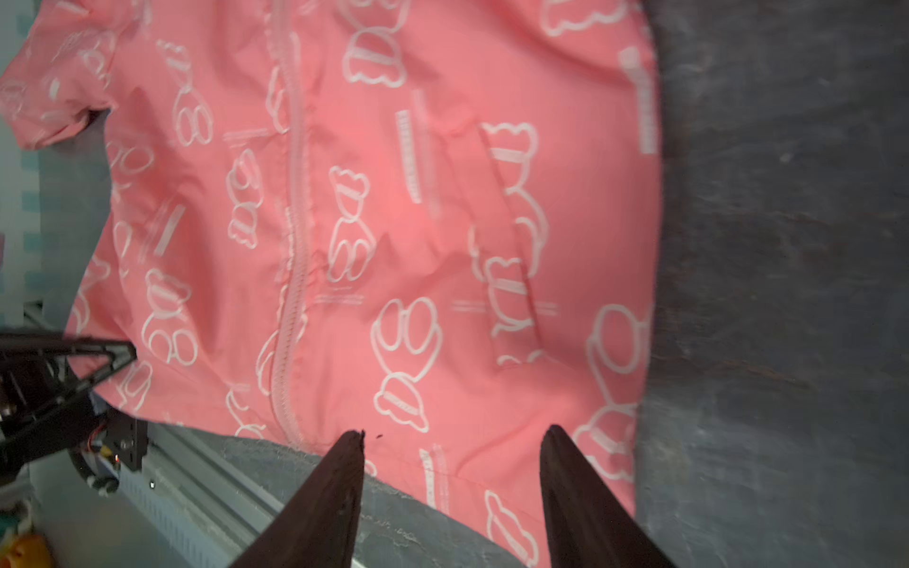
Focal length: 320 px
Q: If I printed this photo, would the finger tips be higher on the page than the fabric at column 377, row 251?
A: no
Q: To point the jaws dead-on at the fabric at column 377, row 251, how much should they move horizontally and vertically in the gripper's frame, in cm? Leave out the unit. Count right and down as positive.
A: [-4.1, -2.1]
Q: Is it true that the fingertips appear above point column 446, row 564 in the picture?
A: yes
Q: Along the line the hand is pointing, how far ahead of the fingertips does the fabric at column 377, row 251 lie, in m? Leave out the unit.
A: 0.101
